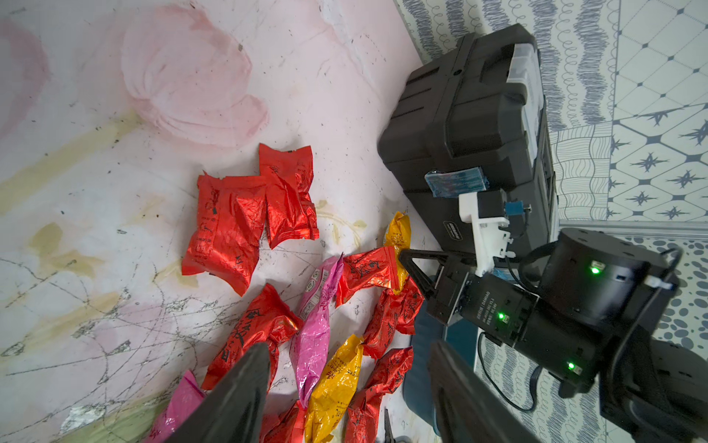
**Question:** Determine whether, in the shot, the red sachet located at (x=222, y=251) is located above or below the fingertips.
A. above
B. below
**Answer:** A.

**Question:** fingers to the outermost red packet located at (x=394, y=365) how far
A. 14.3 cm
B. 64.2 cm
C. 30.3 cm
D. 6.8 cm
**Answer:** C.

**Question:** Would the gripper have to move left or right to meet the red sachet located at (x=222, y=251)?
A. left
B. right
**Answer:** A.

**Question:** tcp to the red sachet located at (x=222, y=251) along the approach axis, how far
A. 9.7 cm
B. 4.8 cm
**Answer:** A.

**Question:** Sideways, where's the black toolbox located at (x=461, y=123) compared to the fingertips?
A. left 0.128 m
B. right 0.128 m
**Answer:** B.

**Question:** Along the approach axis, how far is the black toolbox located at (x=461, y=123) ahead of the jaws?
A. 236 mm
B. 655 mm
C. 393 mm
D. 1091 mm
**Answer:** A.

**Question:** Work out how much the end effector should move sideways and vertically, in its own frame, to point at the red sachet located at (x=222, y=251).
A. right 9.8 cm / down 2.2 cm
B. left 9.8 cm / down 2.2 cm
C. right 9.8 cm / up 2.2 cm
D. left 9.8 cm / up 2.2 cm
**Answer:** B.

